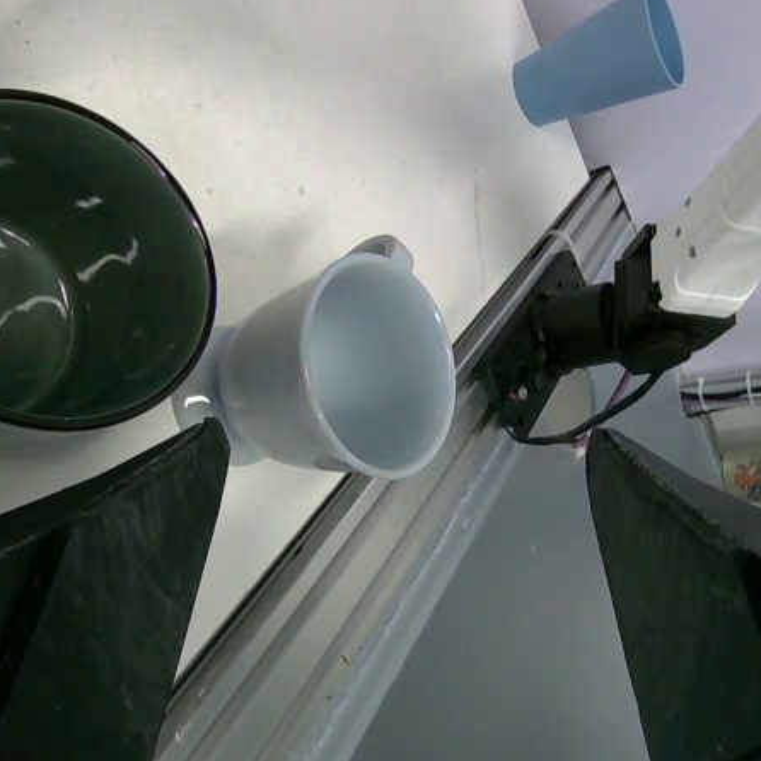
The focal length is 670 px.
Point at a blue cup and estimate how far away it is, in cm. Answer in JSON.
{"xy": [621, 57], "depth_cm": 52.5}
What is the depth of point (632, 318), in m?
0.46
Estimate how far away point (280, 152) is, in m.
0.36
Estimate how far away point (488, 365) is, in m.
0.47
